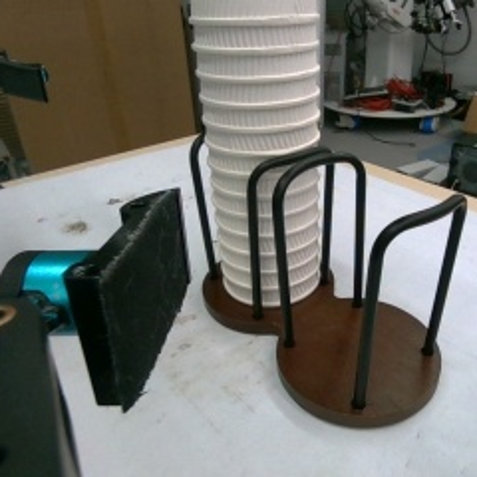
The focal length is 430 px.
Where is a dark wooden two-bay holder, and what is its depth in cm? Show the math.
Location: (346, 394)
Endpoints: (293, 398), (333, 153)
Apparent size = sqrt((333 - 293)^2 + (398 - 153)^2) = 248 px
Actual size ≈ 14.8 cm
Depth = focal length * actual size / apparent size = 430 * 14.8 / 248 = 25.7 cm
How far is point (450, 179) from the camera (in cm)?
168.8
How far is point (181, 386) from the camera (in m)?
0.273
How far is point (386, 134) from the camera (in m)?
2.904
